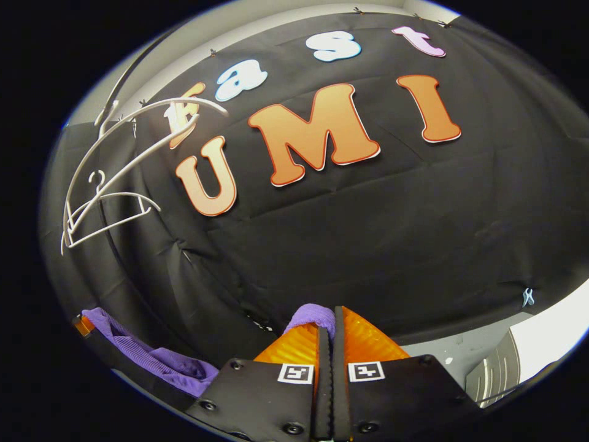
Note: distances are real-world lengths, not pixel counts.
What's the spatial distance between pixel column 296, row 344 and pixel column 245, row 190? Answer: Looks like 673 millimetres.
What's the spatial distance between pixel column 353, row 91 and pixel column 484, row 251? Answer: Looks like 897 millimetres.
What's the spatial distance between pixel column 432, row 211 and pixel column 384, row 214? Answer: Looks like 183 millimetres.
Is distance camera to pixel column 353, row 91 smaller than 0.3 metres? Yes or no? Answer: no
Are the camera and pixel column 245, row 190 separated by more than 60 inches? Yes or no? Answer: no
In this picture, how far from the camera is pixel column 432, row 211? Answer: About 563 millimetres from the camera.
